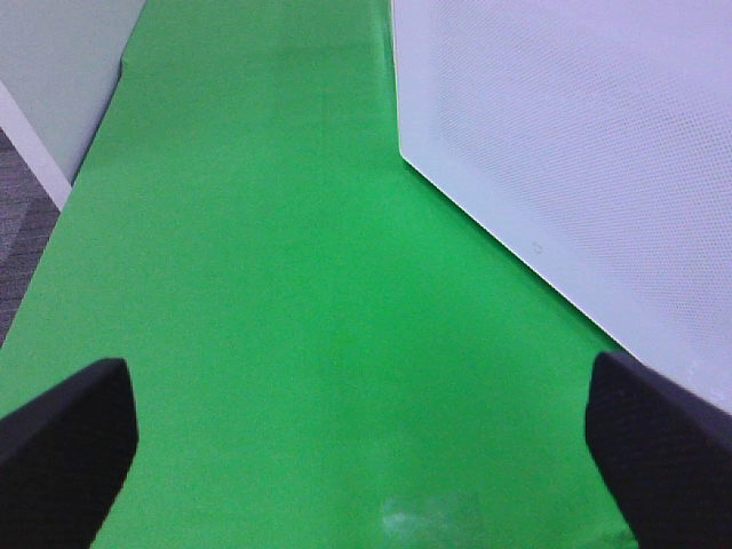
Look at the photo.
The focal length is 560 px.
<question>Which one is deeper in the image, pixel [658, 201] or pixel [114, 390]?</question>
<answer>pixel [658, 201]</answer>
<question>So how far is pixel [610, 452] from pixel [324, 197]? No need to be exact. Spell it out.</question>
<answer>four hundred forty-eight millimetres</answer>
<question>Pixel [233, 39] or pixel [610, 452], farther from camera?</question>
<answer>pixel [233, 39]</answer>
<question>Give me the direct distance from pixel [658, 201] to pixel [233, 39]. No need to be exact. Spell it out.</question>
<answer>six hundred twenty-one millimetres</answer>
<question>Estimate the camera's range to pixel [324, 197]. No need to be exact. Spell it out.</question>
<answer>five hundred forty-three millimetres</answer>
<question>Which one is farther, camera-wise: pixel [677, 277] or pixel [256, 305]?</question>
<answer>pixel [256, 305]</answer>
